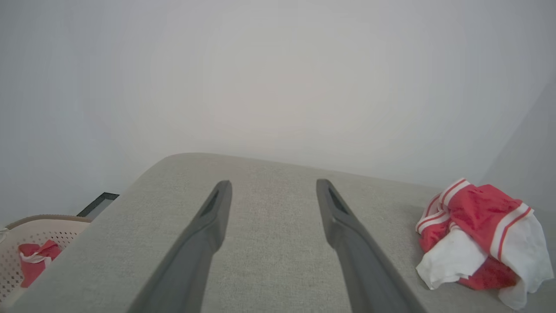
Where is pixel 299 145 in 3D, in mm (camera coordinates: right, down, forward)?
(69, -16, 659)

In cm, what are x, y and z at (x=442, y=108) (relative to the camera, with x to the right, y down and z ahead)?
(47.6, -12.3, 60.1)

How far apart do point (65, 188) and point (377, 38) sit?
988 millimetres

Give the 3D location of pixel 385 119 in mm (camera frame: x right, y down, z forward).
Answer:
(317, -91, 619)

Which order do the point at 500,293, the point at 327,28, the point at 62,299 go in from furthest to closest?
the point at 327,28 > the point at 500,293 > the point at 62,299

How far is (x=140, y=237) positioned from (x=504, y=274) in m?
0.479

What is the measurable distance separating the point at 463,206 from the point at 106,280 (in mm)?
461

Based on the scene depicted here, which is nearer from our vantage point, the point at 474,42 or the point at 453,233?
the point at 453,233

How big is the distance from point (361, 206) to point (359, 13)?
443 mm

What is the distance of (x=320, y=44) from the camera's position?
0.528 metres

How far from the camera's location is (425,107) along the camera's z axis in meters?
0.601

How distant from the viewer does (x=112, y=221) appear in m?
0.306

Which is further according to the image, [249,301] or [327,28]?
[327,28]

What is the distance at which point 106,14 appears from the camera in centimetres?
50.6

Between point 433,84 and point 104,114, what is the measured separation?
960mm

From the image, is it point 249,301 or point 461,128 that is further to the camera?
point 461,128

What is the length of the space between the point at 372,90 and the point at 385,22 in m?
0.163

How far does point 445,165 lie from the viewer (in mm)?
689

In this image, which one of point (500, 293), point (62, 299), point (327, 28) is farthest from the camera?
point (327, 28)

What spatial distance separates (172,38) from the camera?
53.2 cm

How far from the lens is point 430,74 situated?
56.0cm

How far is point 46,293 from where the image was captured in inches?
8.24

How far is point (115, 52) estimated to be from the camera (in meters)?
0.551
